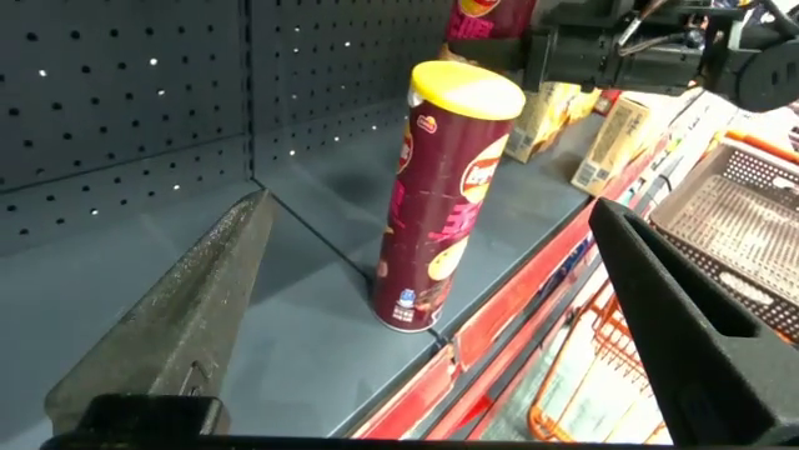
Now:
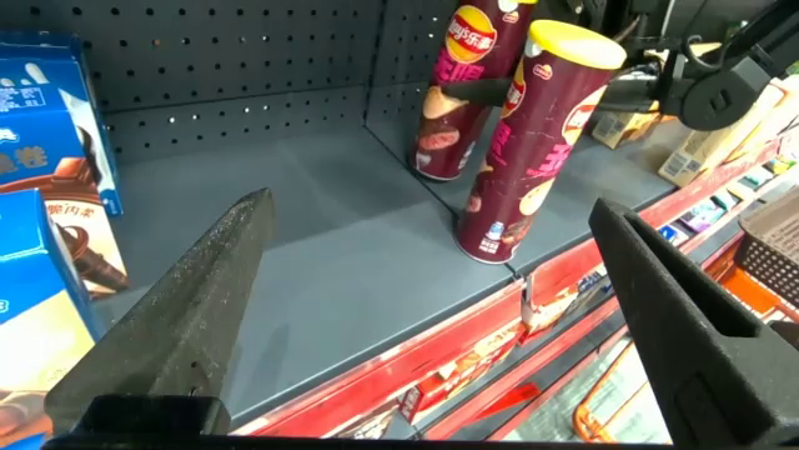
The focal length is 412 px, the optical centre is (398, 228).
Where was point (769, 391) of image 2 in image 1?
on the gripper
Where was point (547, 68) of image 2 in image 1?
[431, 120]
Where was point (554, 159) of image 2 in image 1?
[458, 220]
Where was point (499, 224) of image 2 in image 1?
[410, 291]
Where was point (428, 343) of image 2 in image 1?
out of view
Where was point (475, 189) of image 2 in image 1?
[382, 251]
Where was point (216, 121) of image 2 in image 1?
[47, 209]
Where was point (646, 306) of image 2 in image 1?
on the gripper
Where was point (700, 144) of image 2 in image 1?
[606, 152]
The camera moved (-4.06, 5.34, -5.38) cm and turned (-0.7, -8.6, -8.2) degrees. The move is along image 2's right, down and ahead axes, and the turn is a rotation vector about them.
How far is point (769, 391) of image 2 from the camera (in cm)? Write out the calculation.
In image 1: it moves with the camera, so can't triangulate
Depth by eye ≈ 6.4 cm
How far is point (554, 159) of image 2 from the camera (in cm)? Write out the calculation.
In image 1: (458, 220)
Lens distortion: small
With the camera's turn undone = (458, 220) rotated by (0.7, 8.6, 8.2) degrees = (524, 228)
Disparity in y = 228 - 159 = 69 px
Pixels from centre = 228 - 228 = 0 px
Depth = (focal length · move down - pixels from centre · move ahead) / disparity = (412 · 5.34 - 0 · (-5.38)) / 69 = (2200.08 - 0) / 69 = 2200.08 / 69 = 31.9 cm
